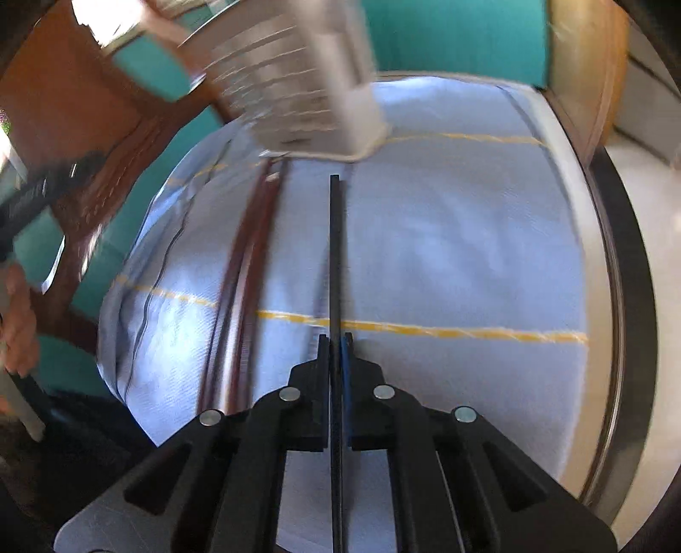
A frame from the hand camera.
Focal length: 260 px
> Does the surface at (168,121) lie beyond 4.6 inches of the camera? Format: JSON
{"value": true}
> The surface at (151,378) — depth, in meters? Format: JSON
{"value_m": 0.157}
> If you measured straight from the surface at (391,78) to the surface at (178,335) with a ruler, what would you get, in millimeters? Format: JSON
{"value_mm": 1565}
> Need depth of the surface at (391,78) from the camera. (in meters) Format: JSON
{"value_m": 1.138}
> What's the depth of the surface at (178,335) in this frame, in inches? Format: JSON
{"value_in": 6.6}
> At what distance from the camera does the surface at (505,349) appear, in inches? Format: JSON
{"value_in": 4.0}
